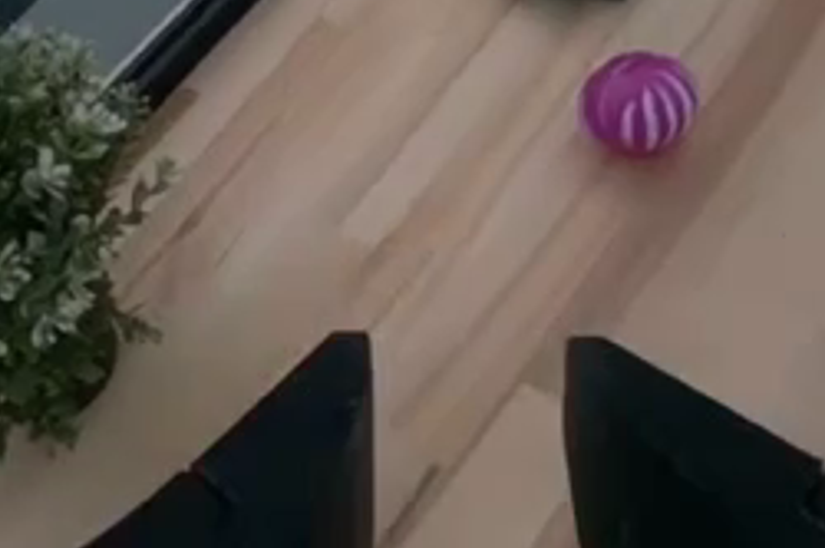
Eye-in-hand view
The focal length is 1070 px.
[request] Can you tell whether the ball is broader than 7 centimetres? Answer yes or no.
[reply] No.
[request] Depth to the ball, please. Roughly is fine.
[reply] That's 49 centimetres.
